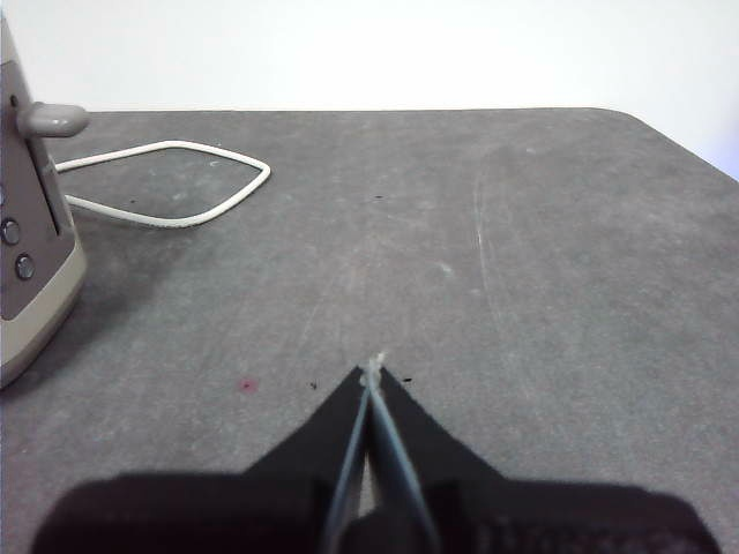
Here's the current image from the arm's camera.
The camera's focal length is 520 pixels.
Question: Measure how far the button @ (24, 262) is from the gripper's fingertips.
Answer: 229mm.

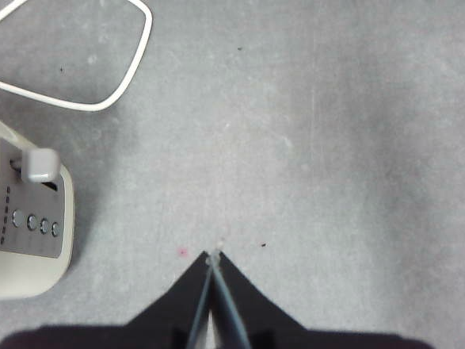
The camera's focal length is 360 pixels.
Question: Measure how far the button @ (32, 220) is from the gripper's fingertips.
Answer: 222mm.

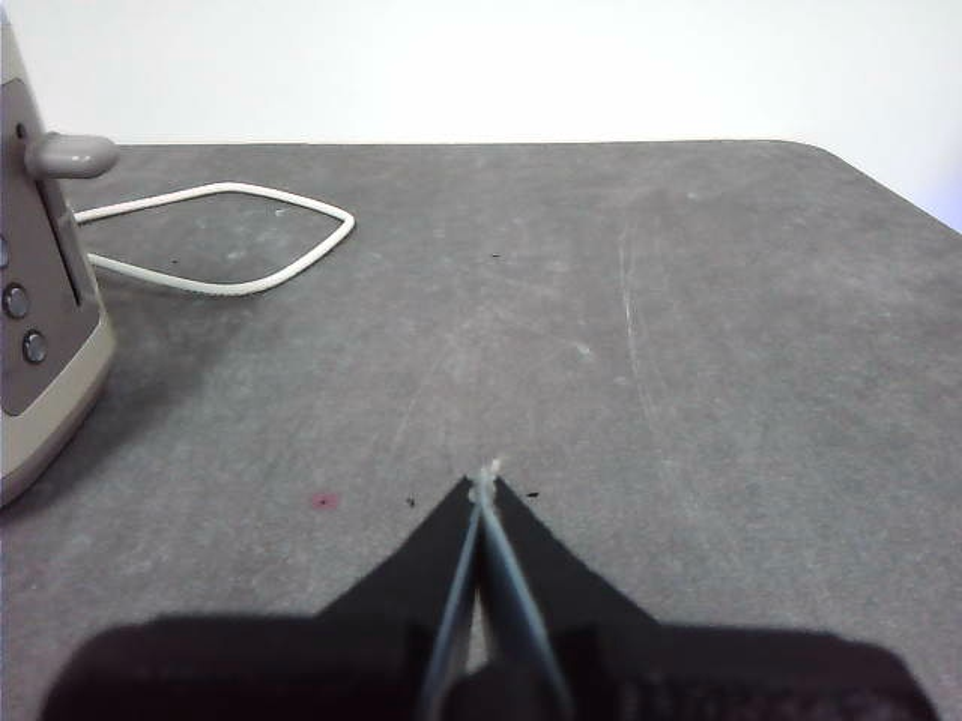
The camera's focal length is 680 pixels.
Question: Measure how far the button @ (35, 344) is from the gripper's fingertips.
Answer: 228mm.

